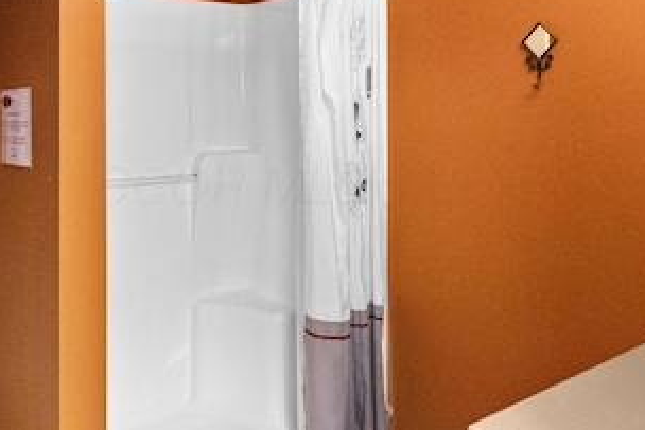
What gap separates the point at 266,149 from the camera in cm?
298

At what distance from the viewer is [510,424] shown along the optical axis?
95cm

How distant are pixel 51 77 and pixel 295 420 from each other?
1.68m

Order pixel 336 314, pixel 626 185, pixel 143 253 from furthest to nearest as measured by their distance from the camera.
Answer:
pixel 143 253
pixel 336 314
pixel 626 185

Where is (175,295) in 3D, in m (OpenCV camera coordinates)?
(-0.64, 0.35, 2.87)

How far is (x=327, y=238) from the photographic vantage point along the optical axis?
2.26 meters

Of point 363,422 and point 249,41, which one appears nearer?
point 363,422

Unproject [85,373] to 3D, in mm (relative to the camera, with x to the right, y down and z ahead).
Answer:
(-577, 385, 1592)

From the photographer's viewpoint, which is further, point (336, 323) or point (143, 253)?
point (143, 253)

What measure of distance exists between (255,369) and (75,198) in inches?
58.4

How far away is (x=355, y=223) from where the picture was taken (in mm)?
2339

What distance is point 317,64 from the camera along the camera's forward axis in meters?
2.25

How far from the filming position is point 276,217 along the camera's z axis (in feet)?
9.70

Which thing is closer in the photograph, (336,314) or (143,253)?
(336,314)

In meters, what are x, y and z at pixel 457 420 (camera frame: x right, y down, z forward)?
(0.43, 0.68, 2.37)

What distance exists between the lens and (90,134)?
1544 millimetres

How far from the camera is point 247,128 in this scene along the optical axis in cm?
306

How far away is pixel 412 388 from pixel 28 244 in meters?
1.45

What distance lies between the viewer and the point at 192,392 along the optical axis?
114 inches

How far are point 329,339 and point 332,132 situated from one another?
0.69 metres

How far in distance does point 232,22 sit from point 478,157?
4.43 ft

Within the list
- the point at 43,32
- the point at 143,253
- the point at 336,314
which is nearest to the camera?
the point at 43,32

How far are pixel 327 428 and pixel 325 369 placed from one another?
195 millimetres
